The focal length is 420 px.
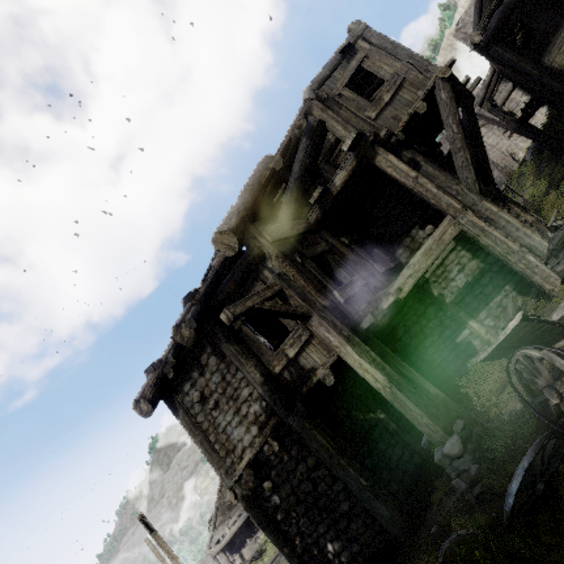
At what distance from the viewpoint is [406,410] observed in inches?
246

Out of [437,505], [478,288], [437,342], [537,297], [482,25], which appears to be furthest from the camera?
[482,25]

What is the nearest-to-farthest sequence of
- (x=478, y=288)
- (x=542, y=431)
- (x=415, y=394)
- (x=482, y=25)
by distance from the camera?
(x=542, y=431), (x=415, y=394), (x=478, y=288), (x=482, y=25)

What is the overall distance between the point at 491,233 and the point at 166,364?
26.3 ft

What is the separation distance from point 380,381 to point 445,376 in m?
6.48

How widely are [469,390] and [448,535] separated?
401cm

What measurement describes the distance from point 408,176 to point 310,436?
19.3ft

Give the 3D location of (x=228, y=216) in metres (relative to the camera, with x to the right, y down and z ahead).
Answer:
(-1.07, -1.36, 8.63)

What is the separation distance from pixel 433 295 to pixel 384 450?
449 cm

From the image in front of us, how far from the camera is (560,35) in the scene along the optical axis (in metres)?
14.4

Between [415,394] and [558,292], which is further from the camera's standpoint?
[558,292]

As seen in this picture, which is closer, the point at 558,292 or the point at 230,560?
the point at 558,292

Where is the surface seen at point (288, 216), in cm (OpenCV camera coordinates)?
(20, -171, 1070)

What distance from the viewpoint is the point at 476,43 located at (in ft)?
47.6

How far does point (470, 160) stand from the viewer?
10336 millimetres

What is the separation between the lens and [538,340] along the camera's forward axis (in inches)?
181

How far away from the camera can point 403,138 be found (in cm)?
1091

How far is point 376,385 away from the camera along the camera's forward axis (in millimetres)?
6417

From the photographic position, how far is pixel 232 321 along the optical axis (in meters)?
5.97

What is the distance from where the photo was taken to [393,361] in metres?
7.50

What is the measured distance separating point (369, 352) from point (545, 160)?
2342 cm

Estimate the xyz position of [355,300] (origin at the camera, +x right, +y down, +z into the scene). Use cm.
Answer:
(158, 37, 883)

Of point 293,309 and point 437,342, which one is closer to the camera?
point 293,309
